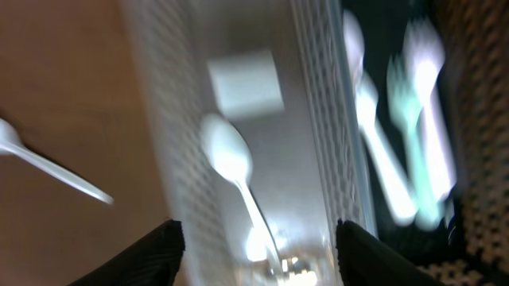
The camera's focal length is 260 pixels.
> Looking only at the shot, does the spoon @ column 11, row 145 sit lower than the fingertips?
no
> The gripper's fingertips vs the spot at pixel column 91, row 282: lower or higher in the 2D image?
higher
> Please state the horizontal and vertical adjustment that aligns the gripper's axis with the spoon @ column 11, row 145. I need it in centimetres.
left: 23.7 centimetres, down: 3.9 centimetres
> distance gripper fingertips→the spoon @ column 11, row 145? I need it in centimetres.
28.3 centimetres
